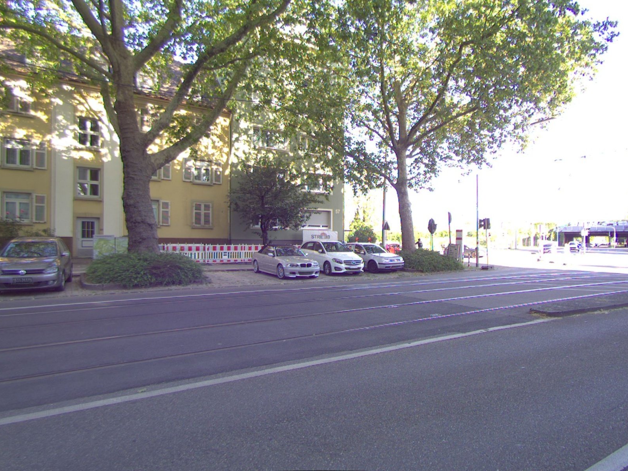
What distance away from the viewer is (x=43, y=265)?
37.3ft

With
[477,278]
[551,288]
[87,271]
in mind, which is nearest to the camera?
[551,288]

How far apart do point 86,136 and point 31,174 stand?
11.8ft

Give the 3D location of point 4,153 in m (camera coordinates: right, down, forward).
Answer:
(-17.21, -4.37, 22.11)

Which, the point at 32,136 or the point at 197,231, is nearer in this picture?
the point at 32,136

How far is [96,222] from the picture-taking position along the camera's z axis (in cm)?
2402

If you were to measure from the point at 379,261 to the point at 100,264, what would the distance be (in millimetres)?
11762

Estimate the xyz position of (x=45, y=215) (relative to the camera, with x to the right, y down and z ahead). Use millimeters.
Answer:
(-15398, -1103, 22697)

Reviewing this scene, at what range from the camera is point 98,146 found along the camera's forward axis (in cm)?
2388

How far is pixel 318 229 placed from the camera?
30.7 meters

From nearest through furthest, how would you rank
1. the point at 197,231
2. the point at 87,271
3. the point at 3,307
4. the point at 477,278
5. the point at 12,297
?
the point at 3,307
the point at 12,297
the point at 87,271
the point at 477,278
the point at 197,231

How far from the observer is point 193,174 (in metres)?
31.6

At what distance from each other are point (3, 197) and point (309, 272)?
720 inches

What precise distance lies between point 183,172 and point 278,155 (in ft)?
21.4

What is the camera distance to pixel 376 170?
21.4 m

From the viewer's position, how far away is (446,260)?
820 inches

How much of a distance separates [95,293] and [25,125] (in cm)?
1706

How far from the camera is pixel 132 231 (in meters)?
14.3

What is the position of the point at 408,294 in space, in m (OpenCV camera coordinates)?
(2.38, 1.43, 9.68)

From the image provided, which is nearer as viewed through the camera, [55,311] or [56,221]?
[55,311]

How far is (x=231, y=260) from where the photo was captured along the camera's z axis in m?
22.9

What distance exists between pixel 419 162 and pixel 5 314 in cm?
2328
